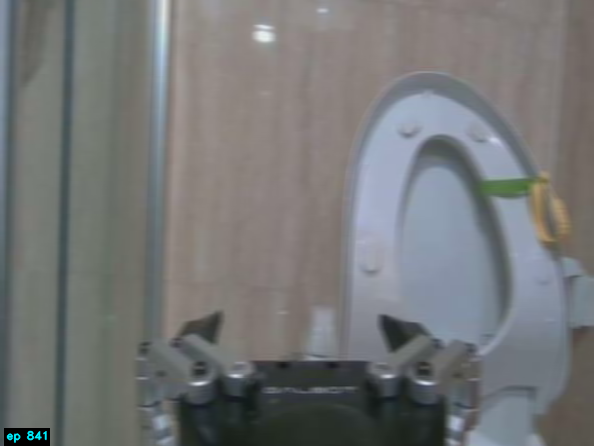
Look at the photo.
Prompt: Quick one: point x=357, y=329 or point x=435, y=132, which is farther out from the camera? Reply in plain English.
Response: I'd go with point x=435, y=132.

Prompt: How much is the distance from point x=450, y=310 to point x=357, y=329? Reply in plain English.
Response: Estimated: 9 inches.

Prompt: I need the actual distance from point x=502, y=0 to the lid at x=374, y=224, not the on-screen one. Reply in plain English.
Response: That's roughly 30 inches.

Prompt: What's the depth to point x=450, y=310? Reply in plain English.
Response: Approximately 25 inches.

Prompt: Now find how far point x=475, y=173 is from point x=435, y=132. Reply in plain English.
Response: About 4 inches apart.

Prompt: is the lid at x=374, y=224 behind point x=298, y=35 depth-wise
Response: no

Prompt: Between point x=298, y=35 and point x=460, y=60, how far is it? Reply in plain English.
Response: Best guess: 18 inches.

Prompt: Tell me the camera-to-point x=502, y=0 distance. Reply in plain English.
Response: Somewhere near 38 inches.

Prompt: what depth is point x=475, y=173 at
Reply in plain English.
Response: 25 inches or so.

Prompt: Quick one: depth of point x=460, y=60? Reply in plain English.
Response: Depth: 37 inches.

